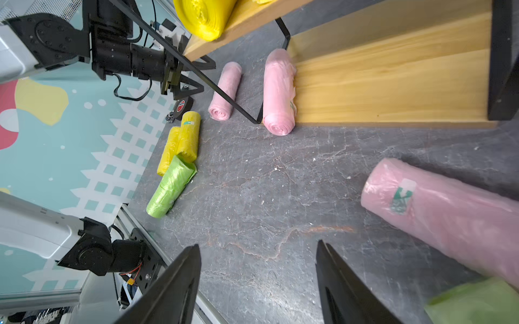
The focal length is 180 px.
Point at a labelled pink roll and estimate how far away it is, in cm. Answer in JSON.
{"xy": [280, 109], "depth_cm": 26.5}
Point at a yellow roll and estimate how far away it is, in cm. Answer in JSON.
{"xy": [190, 127], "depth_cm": 47.8}
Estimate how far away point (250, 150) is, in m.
0.35
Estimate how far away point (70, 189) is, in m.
0.57
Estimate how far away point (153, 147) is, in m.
0.73
